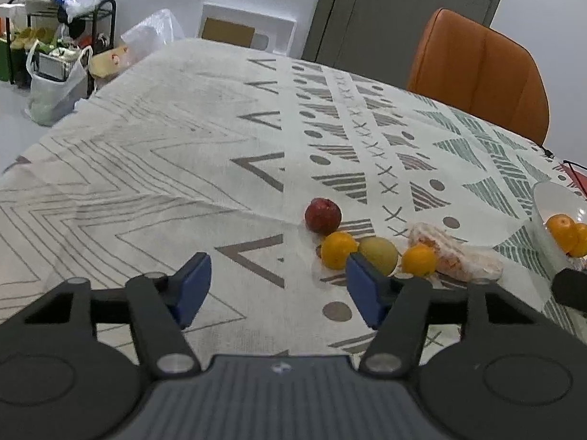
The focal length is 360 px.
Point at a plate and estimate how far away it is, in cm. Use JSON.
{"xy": [552, 199], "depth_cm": 33.7}
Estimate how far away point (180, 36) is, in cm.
153.6
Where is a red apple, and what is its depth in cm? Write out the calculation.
Position in the image: (322, 215)
Edge pixels: (306, 208), (339, 224)
Size in pixels = √((339 − 306)² + (224 − 208)²) = 37 px
Real size ≈ 2.5 cm
Distance = focal length × real size ÷ size in pixels = 360 × 2.5 ÷ 37 = 24.3 cm
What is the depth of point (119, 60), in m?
1.508
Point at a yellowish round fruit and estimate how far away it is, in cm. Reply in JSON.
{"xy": [380, 251], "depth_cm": 21.6}
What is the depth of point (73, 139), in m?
0.253
